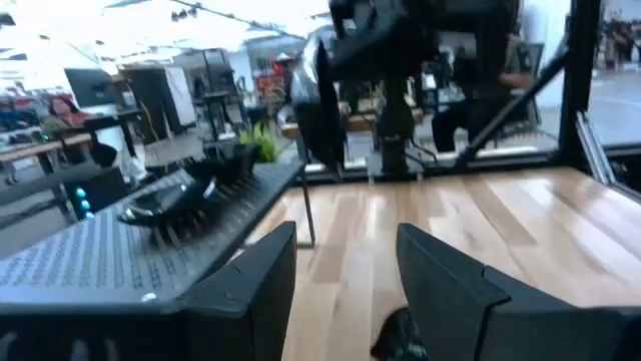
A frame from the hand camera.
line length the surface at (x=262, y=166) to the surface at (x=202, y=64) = 3.391 m
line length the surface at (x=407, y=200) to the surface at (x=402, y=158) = 0.157 m
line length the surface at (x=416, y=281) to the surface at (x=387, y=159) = 0.687 m
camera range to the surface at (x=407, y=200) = 0.629 m
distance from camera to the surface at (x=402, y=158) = 0.757 m
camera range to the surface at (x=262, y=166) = 0.530 m
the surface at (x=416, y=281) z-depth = 0.090 m
